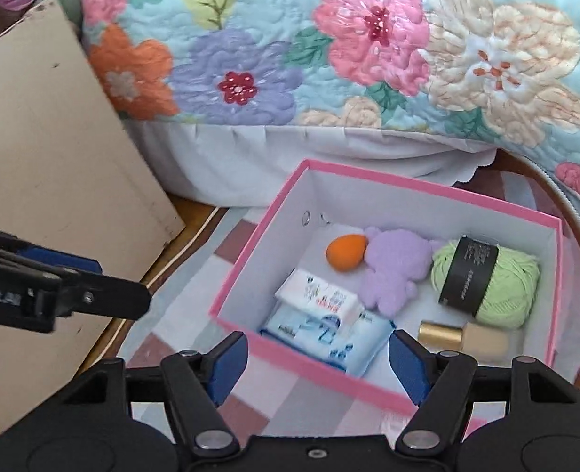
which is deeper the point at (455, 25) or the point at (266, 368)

The point at (266, 368).

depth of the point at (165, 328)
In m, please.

Approx. 0.42 m.

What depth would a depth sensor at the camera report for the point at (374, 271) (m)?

Approx. 0.37 m.

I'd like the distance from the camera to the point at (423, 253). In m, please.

Approx. 0.36 m.

